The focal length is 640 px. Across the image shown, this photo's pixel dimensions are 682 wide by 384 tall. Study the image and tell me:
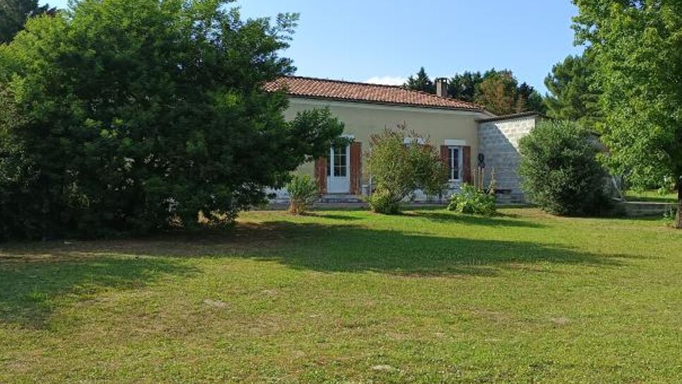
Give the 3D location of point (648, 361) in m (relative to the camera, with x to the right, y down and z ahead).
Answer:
(2.33, 1.29, 4.85)

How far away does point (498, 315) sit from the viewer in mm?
6526

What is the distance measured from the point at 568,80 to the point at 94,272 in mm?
50968

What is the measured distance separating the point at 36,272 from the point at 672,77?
13868 mm

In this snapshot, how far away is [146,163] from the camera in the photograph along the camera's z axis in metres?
12.9

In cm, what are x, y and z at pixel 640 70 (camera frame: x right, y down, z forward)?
(711, -287, 1496)

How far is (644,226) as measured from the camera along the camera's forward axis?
17117mm

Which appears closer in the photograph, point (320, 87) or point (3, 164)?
point (3, 164)

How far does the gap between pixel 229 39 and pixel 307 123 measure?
238cm

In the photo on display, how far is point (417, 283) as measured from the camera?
27.3 feet

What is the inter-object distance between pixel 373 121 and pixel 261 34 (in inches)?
468

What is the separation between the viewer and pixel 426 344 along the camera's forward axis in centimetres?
534

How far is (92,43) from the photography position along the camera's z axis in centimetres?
1236

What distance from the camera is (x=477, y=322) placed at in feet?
20.3

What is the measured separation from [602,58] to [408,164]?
6.02 meters

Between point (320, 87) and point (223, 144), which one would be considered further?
point (320, 87)

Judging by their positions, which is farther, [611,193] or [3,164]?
[611,193]

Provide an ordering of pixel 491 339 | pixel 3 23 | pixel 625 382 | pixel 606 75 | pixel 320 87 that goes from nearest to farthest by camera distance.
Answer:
pixel 625 382, pixel 491 339, pixel 606 75, pixel 320 87, pixel 3 23

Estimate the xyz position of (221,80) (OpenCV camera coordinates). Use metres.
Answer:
(-2.52, -2.34, 13.58)

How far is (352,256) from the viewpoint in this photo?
10.7m

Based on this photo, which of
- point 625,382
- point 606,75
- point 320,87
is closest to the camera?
point 625,382

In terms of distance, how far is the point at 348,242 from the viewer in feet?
41.3

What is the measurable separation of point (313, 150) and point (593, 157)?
11.2 m
